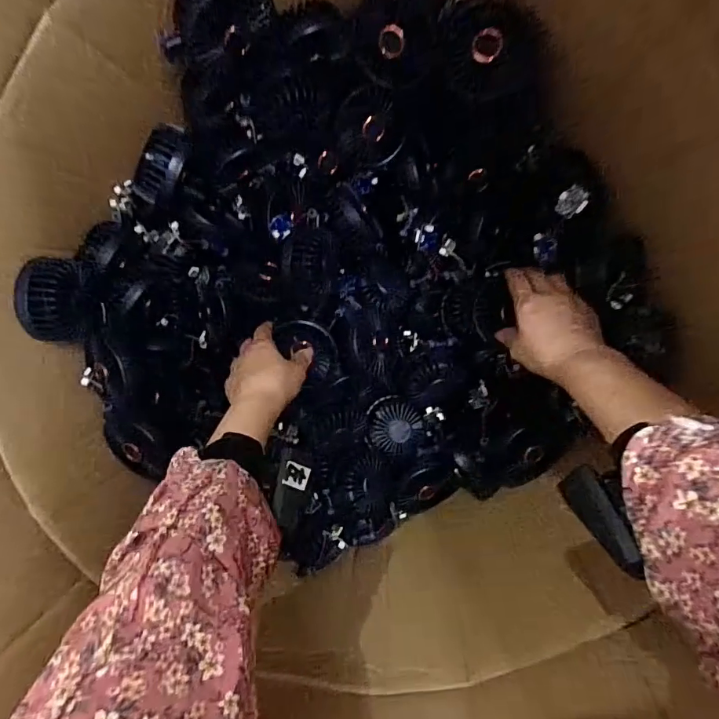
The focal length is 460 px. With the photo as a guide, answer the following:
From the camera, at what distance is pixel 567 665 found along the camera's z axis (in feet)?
1.16

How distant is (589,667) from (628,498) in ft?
0.54

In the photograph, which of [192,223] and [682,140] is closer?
[682,140]

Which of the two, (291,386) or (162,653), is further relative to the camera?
(291,386)

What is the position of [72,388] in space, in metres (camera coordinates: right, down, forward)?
(-0.321, 0.033, 0.511)

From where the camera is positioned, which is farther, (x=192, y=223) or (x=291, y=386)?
(x=192, y=223)

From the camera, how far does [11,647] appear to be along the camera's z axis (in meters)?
0.33

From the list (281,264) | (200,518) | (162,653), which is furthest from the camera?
(281,264)

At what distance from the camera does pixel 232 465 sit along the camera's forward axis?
0.34m

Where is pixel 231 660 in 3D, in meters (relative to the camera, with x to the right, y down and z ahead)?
(-0.067, 0.157, 0.238)

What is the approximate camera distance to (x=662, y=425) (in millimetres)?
275

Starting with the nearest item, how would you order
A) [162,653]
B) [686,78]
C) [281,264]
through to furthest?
[162,653] < [686,78] < [281,264]

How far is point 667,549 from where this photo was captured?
0.810ft

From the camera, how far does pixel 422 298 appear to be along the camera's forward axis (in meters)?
0.61

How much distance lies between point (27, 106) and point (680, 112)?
544 mm

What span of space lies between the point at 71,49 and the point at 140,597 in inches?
17.44

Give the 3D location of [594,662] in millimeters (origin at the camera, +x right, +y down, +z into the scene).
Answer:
(179, 231, 349)

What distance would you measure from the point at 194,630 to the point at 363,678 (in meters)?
0.26

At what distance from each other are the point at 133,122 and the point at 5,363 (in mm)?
277

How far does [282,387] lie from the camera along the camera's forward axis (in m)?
0.43

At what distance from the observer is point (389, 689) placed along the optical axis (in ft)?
1.35

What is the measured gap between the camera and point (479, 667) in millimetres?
398
